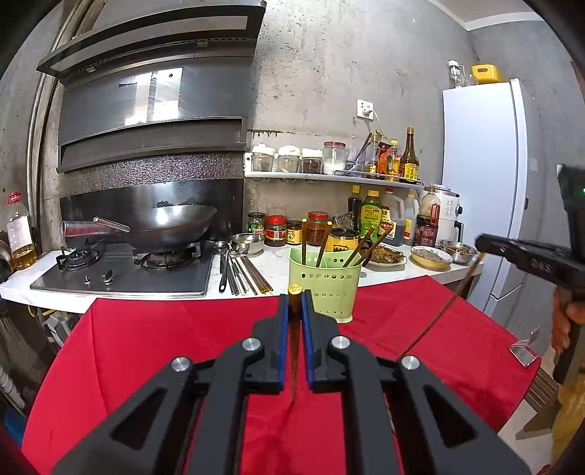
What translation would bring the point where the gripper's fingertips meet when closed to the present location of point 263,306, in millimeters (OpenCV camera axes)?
(-63, 99, 358)

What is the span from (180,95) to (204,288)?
69.4 cm

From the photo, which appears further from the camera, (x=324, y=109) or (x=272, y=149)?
(x=324, y=109)

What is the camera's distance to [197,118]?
0.670 metres

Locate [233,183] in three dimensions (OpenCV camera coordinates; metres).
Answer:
(-0.230, -0.243, 0.834)

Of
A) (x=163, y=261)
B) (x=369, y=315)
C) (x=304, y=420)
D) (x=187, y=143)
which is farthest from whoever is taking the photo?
(x=187, y=143)

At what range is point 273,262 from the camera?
2.446 ft

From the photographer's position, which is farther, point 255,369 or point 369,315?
point 369,315

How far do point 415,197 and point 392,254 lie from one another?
40.7 centimetres

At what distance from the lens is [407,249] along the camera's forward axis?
93.4 centimetres

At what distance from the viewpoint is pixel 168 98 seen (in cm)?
60.6

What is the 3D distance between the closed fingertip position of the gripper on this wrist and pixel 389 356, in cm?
32.0

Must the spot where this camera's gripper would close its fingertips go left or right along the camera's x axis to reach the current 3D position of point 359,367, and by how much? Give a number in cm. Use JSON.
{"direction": "right", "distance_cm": 2.2}

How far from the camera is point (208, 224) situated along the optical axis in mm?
656

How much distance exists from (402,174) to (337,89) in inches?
18.77

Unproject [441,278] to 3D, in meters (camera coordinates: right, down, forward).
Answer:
(0.551, 0.119, 0.696)

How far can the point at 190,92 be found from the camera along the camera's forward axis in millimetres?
623

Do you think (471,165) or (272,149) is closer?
(272,149)

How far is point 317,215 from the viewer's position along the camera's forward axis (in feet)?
2.896

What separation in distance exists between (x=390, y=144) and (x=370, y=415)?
1041mm

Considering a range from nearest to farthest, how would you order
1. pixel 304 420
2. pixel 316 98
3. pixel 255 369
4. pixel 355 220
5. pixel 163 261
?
pixel 255 369 < pixel 304 420 < pixel 163 261 < pixel 316 98 < pixel 355 220

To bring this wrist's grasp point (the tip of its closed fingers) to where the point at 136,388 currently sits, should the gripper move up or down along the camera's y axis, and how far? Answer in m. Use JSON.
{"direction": "down", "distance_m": 0.182}

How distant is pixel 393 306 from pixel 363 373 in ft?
1.650

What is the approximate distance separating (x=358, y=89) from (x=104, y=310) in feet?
3.988

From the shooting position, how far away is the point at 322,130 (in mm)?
849

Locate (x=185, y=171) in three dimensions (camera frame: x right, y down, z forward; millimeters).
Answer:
(-412, -289, 772)

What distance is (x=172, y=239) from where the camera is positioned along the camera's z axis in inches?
21.36
